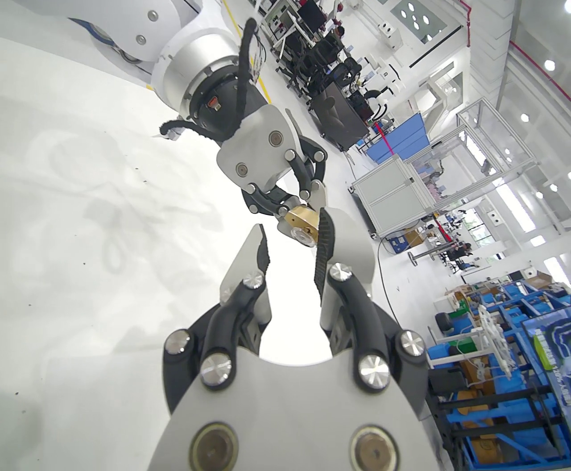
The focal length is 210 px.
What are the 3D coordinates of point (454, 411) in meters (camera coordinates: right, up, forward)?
(1.609, -1.813, 1.851)

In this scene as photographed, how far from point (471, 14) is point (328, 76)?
399.1 cm

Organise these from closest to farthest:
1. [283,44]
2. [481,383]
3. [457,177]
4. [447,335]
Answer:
[481,383], [457,177], [447,335], [283,44]

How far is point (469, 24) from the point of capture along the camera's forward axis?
4.50 meters

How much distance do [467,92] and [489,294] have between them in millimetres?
5565

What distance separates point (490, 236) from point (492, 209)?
0.72 meters

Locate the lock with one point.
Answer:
[302, 221]

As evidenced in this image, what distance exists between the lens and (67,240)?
0.21 m

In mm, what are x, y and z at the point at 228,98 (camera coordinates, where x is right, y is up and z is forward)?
(-55, 115, 191)

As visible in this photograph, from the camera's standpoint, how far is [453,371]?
64.54 inches

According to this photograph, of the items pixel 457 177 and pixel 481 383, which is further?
pixel 457 177

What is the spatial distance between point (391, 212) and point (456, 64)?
5594 mm

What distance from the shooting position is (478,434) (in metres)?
1.52

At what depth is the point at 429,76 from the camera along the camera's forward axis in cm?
558.3

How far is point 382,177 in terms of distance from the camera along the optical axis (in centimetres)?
307.6

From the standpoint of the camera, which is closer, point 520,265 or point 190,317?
point 190,317

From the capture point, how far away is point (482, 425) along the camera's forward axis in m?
1.67

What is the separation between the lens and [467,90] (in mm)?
5722
